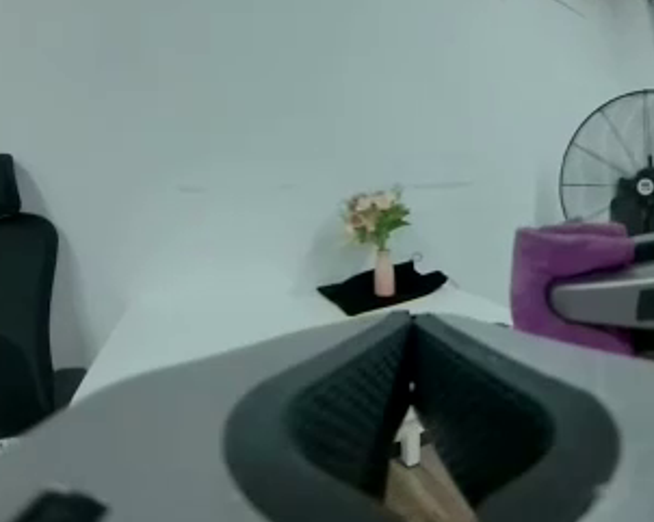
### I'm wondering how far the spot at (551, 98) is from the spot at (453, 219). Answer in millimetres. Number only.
901

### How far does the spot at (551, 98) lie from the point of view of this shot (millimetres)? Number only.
1231

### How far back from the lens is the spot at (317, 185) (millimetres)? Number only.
994

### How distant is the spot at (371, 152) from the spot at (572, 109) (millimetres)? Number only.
1280

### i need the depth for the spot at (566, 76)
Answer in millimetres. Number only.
1242

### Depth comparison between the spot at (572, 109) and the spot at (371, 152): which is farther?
spot at (572, 109)

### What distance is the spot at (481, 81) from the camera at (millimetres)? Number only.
1086

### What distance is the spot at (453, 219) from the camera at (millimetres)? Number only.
1172

